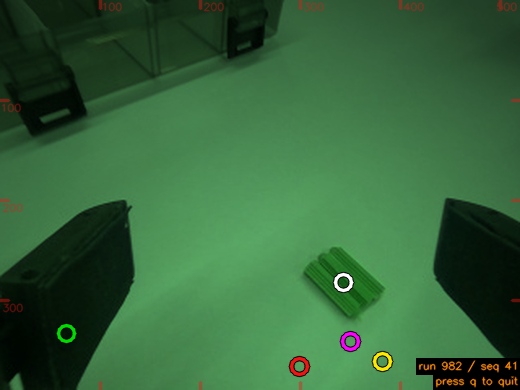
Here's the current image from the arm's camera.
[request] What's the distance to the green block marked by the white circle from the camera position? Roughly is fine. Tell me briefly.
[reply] Around 14 cm.
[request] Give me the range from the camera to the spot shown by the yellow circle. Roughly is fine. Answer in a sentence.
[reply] It's roughly 13 cm from the lens.
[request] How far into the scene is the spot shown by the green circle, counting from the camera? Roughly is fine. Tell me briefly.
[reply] Depth: 6 cm.
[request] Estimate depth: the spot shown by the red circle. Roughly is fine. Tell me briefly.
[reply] About 12 cm from the camera.
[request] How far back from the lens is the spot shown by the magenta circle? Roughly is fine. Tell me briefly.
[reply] 13 cm.
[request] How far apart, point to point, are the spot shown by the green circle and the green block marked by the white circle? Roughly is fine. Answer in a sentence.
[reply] I get 10 cm.
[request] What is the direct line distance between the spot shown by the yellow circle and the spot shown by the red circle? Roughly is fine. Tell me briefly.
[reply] Looks like 3 cm.
